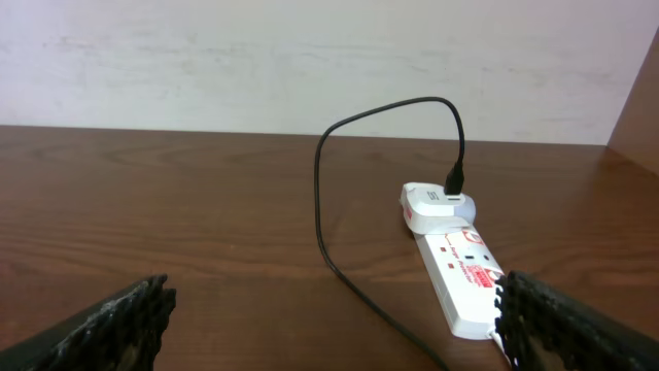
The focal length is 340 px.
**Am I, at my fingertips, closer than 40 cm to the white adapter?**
Yes.

